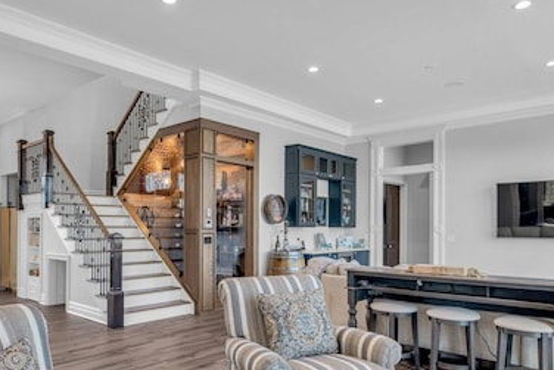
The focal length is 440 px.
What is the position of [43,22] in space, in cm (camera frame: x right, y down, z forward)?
(-212, -145, 396)

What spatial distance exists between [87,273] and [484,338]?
16.1 feet

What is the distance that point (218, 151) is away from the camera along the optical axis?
262 inches

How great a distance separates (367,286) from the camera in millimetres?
4070

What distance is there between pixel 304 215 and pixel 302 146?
1.16m

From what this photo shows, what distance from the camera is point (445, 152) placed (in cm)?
752

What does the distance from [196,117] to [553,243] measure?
5310mm

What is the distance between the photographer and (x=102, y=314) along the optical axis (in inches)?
213

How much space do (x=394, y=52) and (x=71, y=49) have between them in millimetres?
3322

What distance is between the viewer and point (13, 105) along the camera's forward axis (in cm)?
772

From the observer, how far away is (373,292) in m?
4.09

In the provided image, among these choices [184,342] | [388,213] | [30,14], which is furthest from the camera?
[388,213]

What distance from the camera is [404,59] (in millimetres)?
5197

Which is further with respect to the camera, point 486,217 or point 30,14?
point 486,217

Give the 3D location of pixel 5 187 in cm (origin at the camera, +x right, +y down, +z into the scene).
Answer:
(-560, 7, 864)

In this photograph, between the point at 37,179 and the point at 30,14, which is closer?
the point at 30,14

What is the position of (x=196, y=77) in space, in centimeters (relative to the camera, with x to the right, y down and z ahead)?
(-100, -130, 544)

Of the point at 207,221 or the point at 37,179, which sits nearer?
the point at 207,221

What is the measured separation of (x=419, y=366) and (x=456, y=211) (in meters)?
3.98

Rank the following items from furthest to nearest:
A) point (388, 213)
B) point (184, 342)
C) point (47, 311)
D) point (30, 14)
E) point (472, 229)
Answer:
point (388, 213), point (472, 229), point (47, 311), point (184, 342), point (30, 14)

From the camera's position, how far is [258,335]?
270 cm

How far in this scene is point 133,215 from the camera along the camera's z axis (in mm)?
7441

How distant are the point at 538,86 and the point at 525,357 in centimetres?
395
